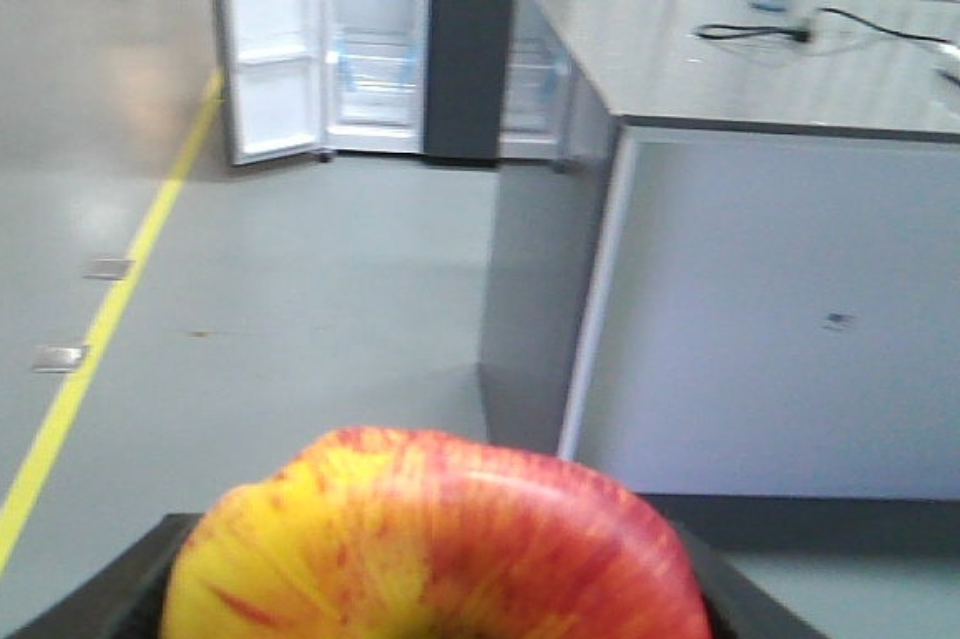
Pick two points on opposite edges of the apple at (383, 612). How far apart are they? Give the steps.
Real size ≈ 5.9 cm
Edges: (163, 612), (705, 612)
Apparent size = 705 − 163 = 542 px
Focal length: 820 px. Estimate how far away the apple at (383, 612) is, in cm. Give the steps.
Distance = focal length × real size / apparent size = 820 × 5.9 / 542 = 8.9 cm
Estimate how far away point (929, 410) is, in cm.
167.5
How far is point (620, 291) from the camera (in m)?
1.415
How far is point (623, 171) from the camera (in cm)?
102.8
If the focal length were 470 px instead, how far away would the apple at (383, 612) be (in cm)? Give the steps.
Distance = focal length × real size / apparent size = 470 × 5.9 / 542 = 5.1 cm
